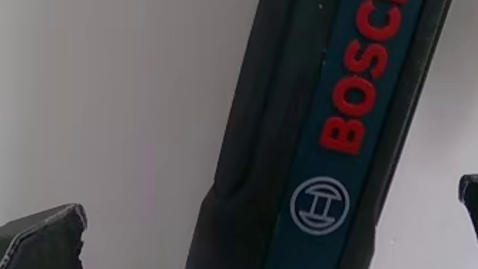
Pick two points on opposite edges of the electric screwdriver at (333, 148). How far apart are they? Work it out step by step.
Real span: about 3.0 cm
Edge pixels: (230, 114), (394, 169)
Span in pixels = sqrt((394 - 230)^2 + (169 - 114)^2) = 173 px
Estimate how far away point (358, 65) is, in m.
0.090
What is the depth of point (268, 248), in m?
0.099
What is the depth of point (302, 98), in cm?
9.2
